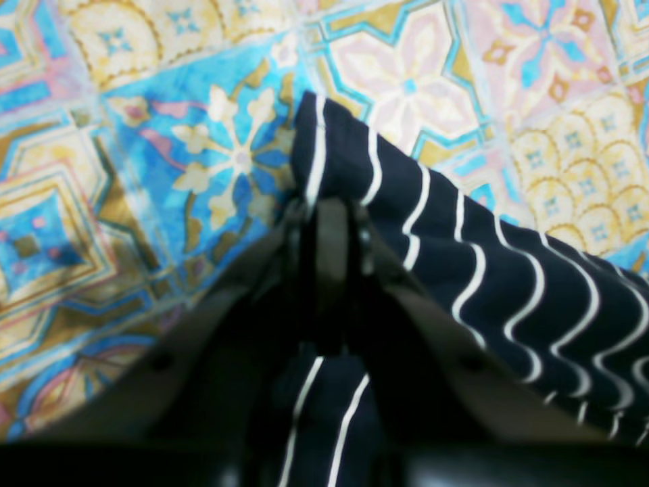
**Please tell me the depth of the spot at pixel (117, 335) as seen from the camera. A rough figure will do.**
Somewhere near 151 millimetres.

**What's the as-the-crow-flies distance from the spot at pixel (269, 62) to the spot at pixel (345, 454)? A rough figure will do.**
Approximately 180 millimetres.

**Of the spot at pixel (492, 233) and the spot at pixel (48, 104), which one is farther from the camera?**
The spot at pixel (492, 233) is more distant.

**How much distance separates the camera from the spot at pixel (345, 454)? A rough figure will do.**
It's roughly 165 millimetres from the lens.

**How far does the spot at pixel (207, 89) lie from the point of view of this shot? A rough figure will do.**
About 158 millimetres.

